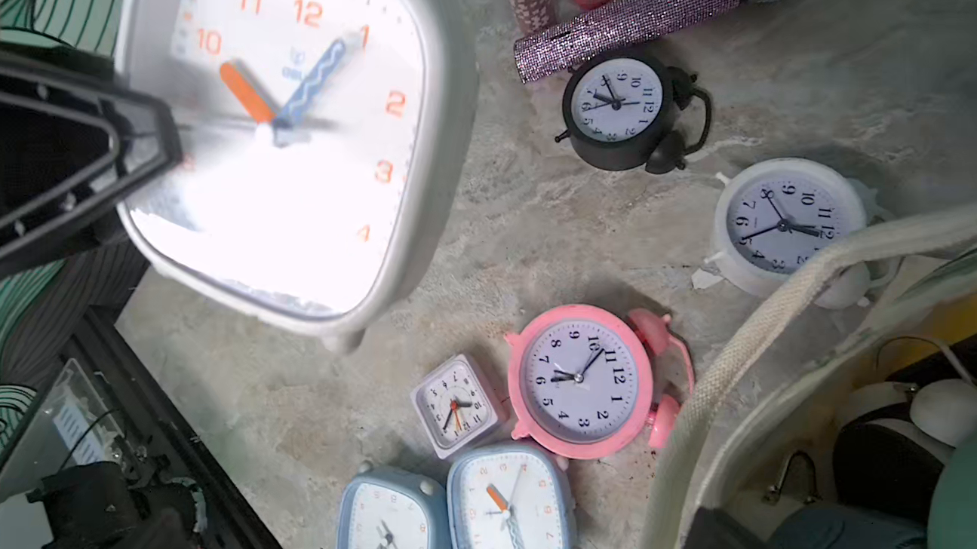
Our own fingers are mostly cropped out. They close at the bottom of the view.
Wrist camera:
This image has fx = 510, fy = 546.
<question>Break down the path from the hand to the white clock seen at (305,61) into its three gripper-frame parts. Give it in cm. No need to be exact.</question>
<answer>left: 3 centimeters, up: 7 centimeters, forward: 7 centimeters</answer>
